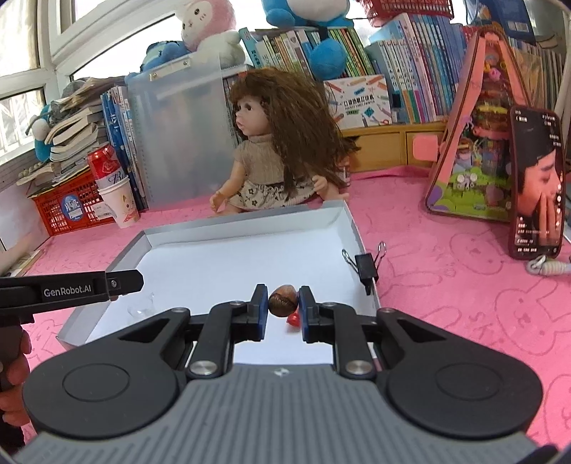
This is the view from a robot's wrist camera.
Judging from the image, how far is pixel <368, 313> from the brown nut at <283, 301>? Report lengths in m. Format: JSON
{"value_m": 0.108}
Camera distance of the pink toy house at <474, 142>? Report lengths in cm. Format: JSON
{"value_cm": 25.8}
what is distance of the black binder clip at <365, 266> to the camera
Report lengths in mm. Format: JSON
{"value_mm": 215}
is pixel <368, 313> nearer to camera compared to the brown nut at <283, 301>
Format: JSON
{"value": false}
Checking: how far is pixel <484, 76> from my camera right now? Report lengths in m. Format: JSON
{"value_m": 0.202}
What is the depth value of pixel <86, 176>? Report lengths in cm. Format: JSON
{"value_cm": 51.2}
